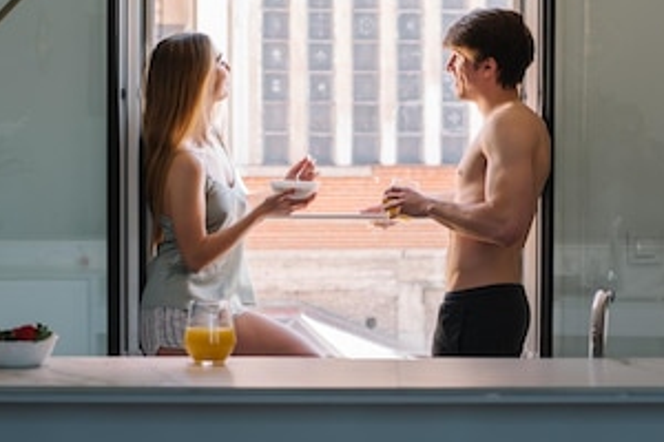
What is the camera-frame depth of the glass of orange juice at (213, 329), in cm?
331.4
